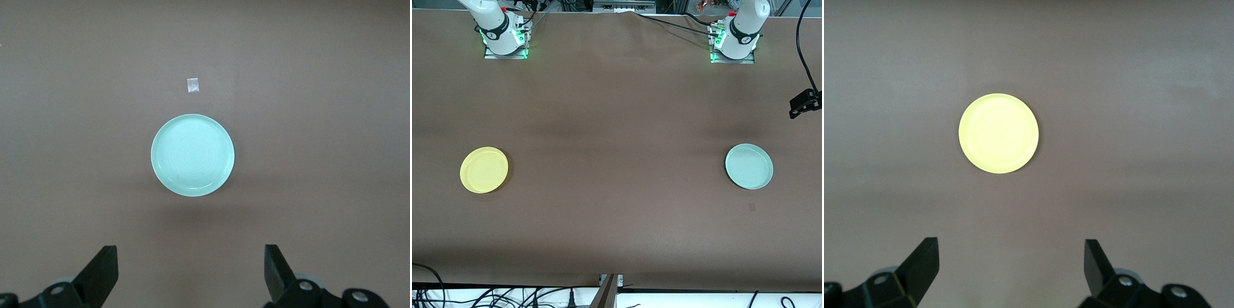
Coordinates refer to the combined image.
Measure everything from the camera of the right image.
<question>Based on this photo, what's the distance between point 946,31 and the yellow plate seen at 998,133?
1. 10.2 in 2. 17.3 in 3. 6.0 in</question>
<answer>1. 10.2 in</answer>
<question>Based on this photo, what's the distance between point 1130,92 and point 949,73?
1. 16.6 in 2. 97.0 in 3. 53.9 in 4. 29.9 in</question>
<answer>1. 16.6 in</answer>
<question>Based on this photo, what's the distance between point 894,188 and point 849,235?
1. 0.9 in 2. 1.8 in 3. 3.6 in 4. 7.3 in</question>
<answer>4. 7.3 in</answer>
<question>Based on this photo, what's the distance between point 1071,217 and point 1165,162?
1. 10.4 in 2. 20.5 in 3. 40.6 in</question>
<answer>1. 10.4 in</answer>
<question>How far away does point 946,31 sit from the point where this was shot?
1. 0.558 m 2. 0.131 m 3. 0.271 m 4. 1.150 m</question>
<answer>1. 0.558 m</answer>
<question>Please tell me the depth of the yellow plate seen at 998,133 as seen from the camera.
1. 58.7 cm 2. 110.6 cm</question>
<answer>1. 58.7 cm</answer>
